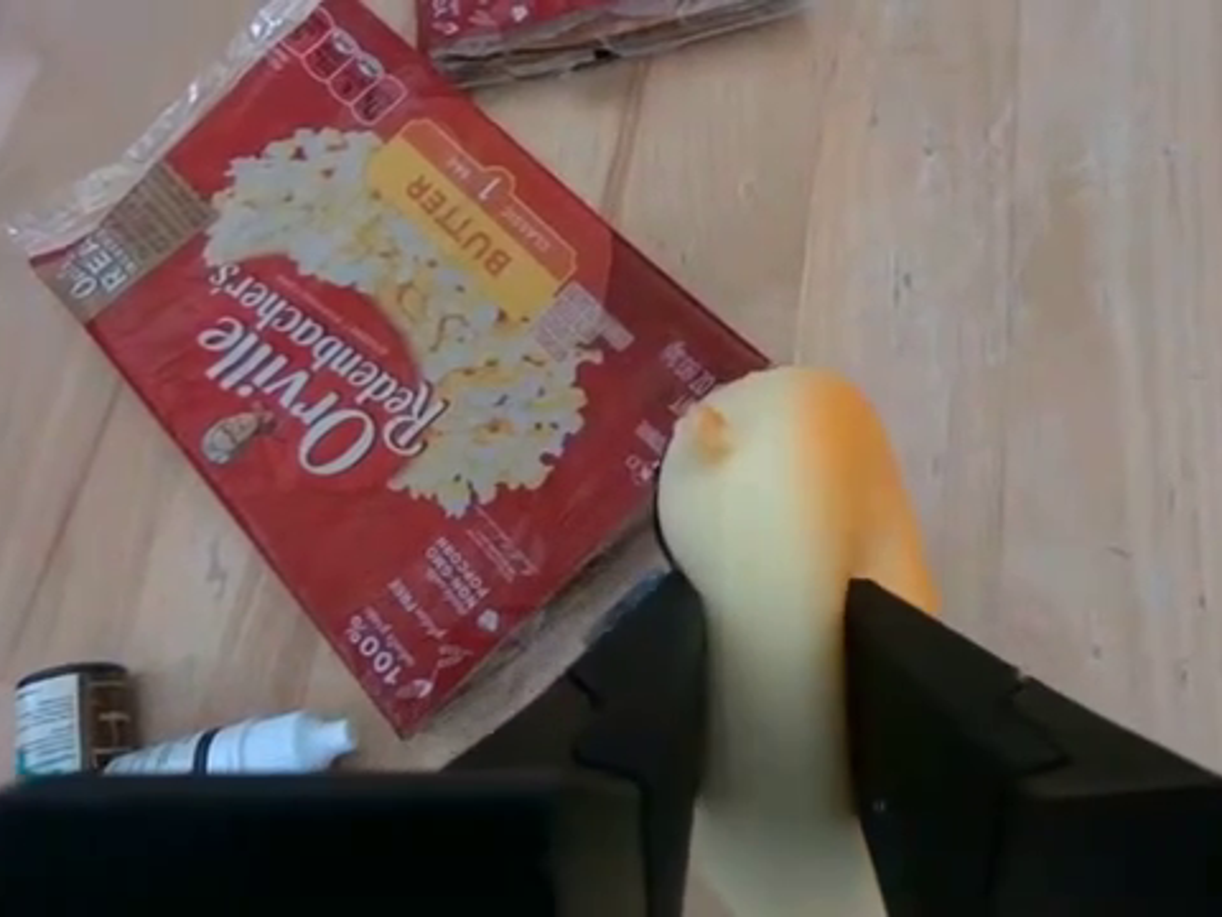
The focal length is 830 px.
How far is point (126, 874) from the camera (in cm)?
3.6
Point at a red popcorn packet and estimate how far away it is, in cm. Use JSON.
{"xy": [413, 332], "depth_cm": 18.2}
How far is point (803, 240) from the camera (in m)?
0.19
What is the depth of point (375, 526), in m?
0.17
